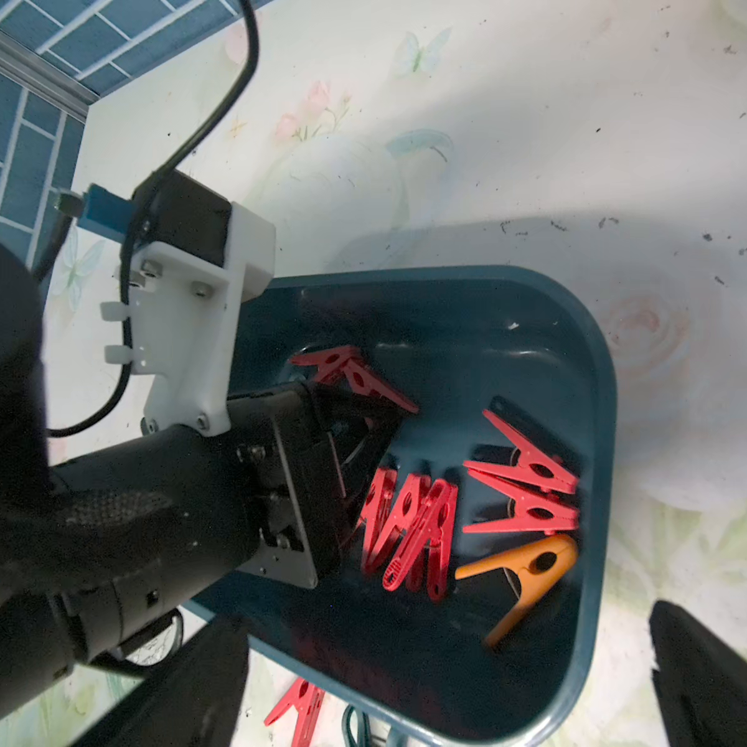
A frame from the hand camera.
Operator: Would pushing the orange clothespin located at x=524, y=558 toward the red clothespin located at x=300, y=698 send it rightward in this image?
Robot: no
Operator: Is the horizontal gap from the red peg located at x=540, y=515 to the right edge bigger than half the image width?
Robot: no
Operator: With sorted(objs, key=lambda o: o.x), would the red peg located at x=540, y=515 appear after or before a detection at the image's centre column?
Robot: after
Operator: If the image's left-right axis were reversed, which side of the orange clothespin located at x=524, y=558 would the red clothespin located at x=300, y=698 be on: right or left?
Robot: right
